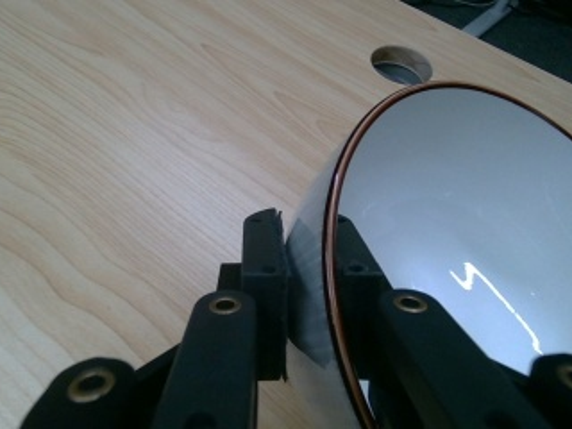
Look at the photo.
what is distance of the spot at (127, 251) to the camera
Approx. 196 millimetres

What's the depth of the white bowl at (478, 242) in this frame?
Approx. 171 millimetres

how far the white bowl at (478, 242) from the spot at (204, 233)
Approx. 131 millimetres

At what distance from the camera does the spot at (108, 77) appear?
Approx. 263 millimetres

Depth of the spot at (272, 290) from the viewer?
Approx. 76 millimetres

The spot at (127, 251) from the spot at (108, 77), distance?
Approx. 139 millimetres

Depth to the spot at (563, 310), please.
Approx. 151 millimetres

